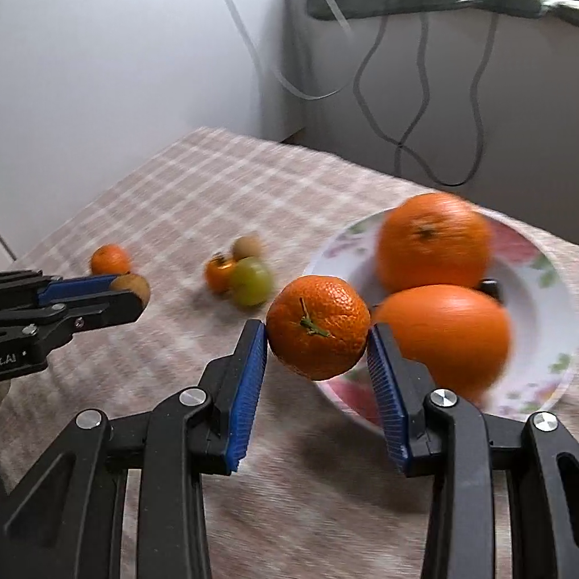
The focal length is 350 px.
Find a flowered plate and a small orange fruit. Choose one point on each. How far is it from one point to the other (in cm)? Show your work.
Flowered plate: at (537, 375), depth ~ 15.8 cm
Small orange fruit: at (318, 323), depth ~ 11.0 cm
Gap across the image ~ 13.4 cm
Depth gap = 15.8 - 11.0 = 4.8 cm
Straight-line distance = sqrt(gap across the image**2 + depth gap**2) = sqrt(13.4**2 + 4.8**2) = 14.2 cm
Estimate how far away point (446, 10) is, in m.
0.411
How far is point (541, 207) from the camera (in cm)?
51.7
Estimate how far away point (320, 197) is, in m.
0.341
